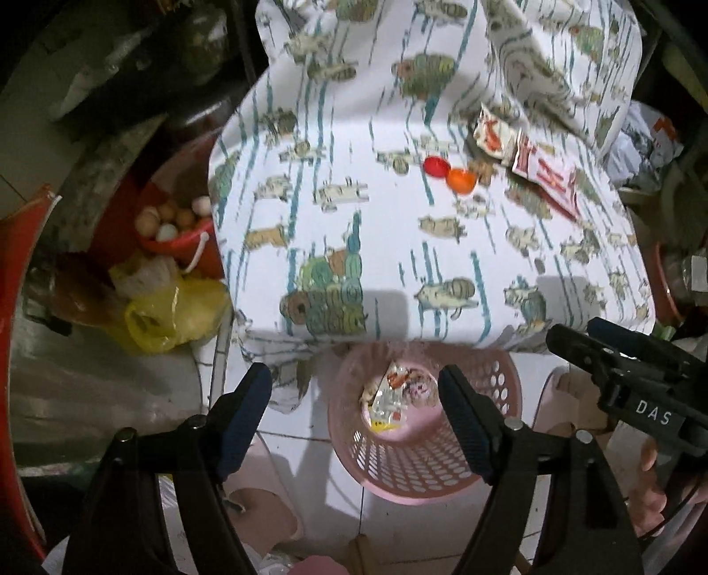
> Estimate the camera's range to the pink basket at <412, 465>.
355 mm
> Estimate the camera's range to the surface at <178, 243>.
325 mm
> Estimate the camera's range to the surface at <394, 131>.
283 mm
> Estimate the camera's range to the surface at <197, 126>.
373 mm
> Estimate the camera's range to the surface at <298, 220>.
231 mm
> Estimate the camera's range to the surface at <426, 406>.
474 mm
